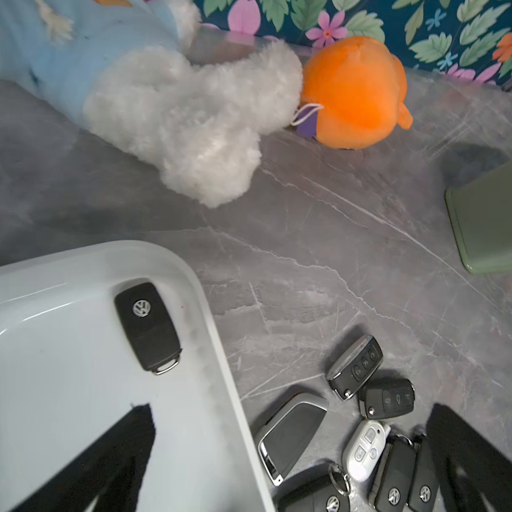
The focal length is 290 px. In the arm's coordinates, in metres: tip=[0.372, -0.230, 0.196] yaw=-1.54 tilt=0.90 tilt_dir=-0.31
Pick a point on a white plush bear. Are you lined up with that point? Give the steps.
White plush bear: pixel (94, 56)
Where the gripper would land if lowered vertically: (232, 395)
Offset right in the image ≈ -0.113 m
Offset up in the image ≈ 0.201 m
Image right, in the arm's axes = (cos(yaw), sin(yaw)) = (cos(-1.54), sin(-1.54)) = (0.031, -1.000)
Image up, in the arm's axes = (-sin(yaw), cos(yaw)) = (1.000, 0.031)
Move = offset right × image right + offset up × image up = -0.113 × (0.031, -1.000) + 0.201 × (1.000, 0.031) = (0.197, 0.119) m
Goal = tip + move = (0.372, -0.230) + (0.197, 0.119) = (0.569, -0.111) m
Length of the move = √(0.197² + 0.119²) = 0.230 m
Lined up (within 0.02 m)? 0.230 ≥ 0.02, so no
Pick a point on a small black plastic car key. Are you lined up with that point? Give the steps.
Small black plastic car key: pixel (393, 477)
Where the gripper would land if lowered vertically: (232, 395)
Offset right in the image ≈ 0.171 m
Offset up in the image ≈ -0.076 m
Image right, in the arm's axes = (cos(yaw), sin(yaw)) = (cos(-1.54), sin(-1.54)) = (0.031, -1.000)
Image up, in the arm's axes = (-sin(yaw), cos(yaw)) = (1.000, 0.031)
Move = offset right × image right + offset up × image up = 0.171 × (0.031, -1.000) + (-0.076) × (1.000, 0.031) = (-0.071, -0.173) m
Goal = tip + move = (0.372, -0.230) + (-0.071, -0.173) = (0.301, -0.403) m
Length of the move = √((-0.071)² + (-0.173)²) = 0.187 m
Lined up (within 0.02 m)? 0.187 ≥ 0.02, so no
